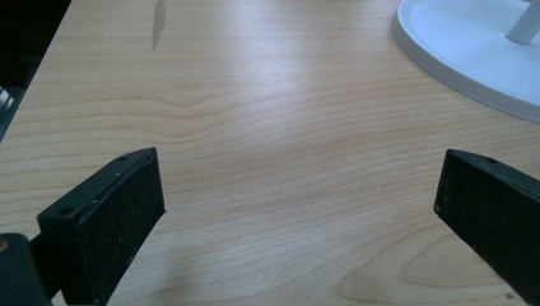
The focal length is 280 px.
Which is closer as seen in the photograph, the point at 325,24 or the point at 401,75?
the point at 401,75

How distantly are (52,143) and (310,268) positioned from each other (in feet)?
0.466

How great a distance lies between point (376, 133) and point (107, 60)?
0.609 feet

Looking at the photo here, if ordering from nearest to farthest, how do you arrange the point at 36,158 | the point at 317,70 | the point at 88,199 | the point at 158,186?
the point at 88,199, the point at 158,186, the point at 36,158, the point at 317,70

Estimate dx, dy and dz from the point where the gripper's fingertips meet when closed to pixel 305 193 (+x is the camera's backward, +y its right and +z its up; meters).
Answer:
(-0.022, 0.007, -0.012)

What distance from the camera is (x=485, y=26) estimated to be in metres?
0.255

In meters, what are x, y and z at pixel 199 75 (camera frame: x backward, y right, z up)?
(-0.187, -0.048, 0.052)

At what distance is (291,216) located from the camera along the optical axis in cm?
12.7

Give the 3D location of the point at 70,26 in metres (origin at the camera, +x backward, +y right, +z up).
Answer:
(-0.214, -0.156, 0.099)

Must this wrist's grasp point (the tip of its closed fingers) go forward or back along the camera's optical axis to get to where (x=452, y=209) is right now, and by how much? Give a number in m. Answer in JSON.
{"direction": "back", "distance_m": 0.027}

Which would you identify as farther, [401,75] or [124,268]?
[401,75]

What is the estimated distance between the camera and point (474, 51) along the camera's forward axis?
22.1cm

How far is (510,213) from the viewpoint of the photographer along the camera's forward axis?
67 mm

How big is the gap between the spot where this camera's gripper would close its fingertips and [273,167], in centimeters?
3.1

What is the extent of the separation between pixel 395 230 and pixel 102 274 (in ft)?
0.379

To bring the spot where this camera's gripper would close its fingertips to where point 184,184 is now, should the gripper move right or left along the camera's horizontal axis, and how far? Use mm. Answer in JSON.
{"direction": "left", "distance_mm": 51}

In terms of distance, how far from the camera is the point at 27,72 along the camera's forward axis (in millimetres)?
1069

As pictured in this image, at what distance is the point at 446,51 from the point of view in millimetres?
217

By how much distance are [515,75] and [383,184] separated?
155 millimetres

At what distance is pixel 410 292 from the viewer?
0.109 metres

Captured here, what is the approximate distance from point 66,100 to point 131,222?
0.132 meters

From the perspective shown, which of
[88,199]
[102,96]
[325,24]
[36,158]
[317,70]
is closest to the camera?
[88,199]

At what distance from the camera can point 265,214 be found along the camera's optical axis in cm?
12.6

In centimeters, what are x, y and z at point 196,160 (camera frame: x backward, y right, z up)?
(-14.3, -3.8, -0.4)

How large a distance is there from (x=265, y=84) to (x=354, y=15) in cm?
14.6

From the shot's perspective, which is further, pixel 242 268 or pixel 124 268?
pixel 242 268

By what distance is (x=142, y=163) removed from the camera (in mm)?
79
